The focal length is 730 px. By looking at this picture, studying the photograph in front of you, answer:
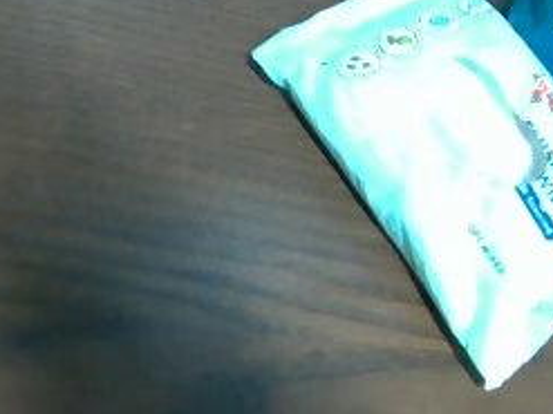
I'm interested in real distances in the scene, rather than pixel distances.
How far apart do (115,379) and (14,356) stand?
27 millimetres

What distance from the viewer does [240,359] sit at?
20.0 centimetres

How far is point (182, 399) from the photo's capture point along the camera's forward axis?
0.621 ft

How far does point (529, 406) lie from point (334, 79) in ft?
0.378

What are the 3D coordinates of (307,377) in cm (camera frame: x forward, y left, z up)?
(20.4, -0.8, -4.8)

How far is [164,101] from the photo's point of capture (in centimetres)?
23.4

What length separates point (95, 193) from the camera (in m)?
0.210

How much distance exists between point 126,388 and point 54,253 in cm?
4.3

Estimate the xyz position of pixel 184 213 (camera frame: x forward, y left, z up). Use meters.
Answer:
(0.217, 0.028, -0.002)

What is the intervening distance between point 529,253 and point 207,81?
0.113 meters

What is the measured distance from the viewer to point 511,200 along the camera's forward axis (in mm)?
221

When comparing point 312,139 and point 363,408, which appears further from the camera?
point 312,139

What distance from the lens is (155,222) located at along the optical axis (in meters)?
0.212

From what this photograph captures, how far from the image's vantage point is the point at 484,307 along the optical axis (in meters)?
0.215

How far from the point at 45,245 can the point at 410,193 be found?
107 millimetres

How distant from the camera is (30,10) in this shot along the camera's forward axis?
0.234m

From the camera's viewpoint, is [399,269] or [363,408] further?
[399,269]

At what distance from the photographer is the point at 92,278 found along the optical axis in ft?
0.649

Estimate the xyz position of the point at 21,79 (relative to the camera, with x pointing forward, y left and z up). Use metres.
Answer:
(0.221, 0.079, 0.039)

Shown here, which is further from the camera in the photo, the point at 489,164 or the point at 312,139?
the point at 312,139

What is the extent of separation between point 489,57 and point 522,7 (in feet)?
0.240
